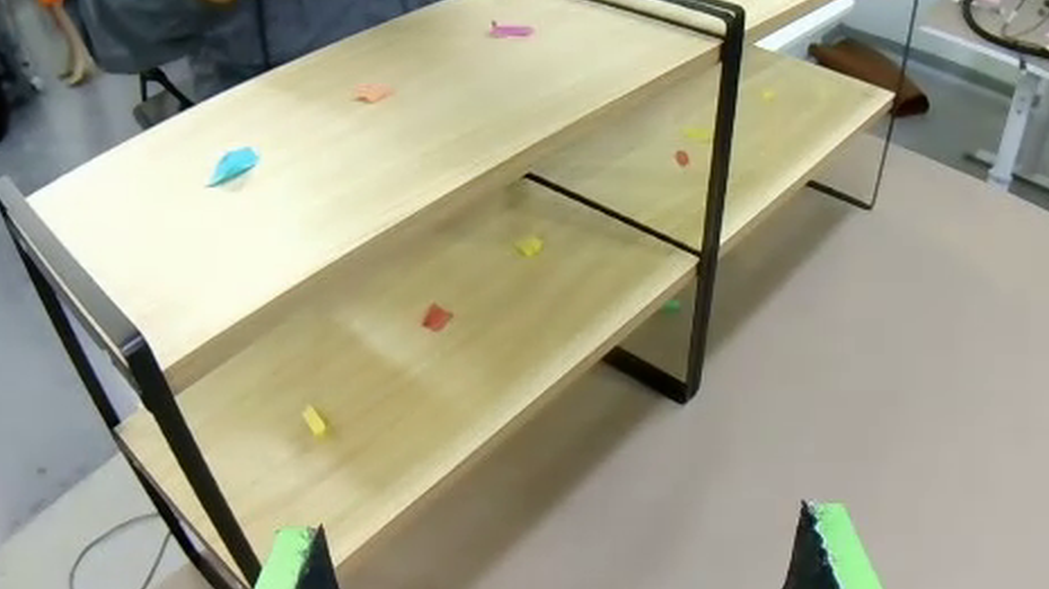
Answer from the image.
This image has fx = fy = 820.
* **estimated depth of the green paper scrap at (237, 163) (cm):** 38.2
